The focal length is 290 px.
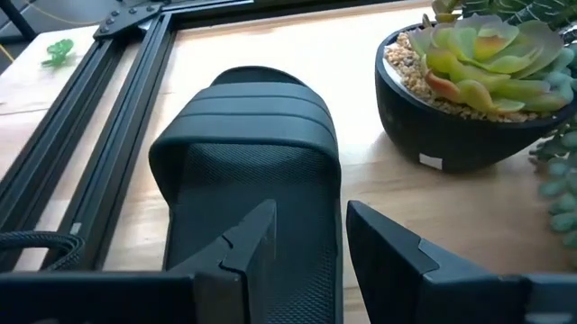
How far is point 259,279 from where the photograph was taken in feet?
0.246

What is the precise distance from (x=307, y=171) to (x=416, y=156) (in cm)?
7.1

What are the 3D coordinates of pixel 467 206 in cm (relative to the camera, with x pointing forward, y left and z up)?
(17.1, -10.5, -2.5)

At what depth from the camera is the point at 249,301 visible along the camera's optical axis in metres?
0.065

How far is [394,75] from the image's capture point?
0.523 ft

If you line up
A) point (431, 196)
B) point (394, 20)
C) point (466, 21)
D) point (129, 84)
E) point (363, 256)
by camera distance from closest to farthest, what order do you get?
point (363, 256)
point (466, 21)
point (431, 196)
point (129, 84)
point (394, 20)

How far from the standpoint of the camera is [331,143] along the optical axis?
5.64 inches

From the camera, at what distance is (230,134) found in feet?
0.436

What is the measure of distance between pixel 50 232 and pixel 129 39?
267mm

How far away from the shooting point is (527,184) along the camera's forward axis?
0.176m

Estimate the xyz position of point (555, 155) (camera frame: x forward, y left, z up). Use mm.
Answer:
(157, -145, 5)

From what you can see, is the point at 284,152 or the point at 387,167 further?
the point at 387,167

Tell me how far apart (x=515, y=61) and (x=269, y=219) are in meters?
0.126

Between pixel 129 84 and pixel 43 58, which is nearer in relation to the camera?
pixel 129 84

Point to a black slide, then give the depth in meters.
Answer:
[248,171], 0.165 meters

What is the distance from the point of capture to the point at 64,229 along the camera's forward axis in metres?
0.163

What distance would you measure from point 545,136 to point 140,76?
0.965ft

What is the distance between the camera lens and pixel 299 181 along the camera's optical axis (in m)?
0.156
